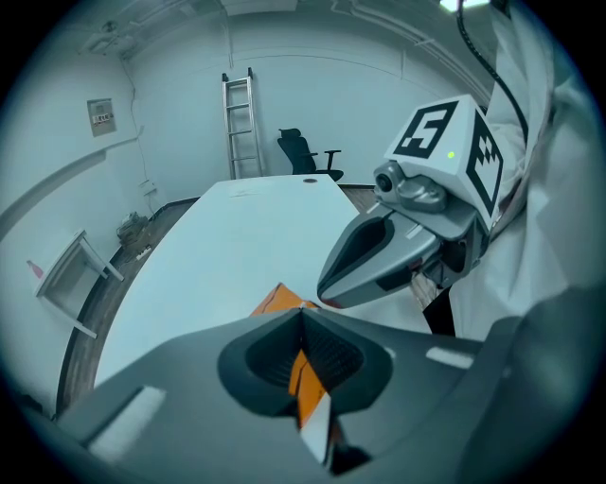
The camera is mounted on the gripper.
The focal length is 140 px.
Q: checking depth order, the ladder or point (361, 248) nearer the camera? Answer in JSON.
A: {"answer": "point (361, 248)"}
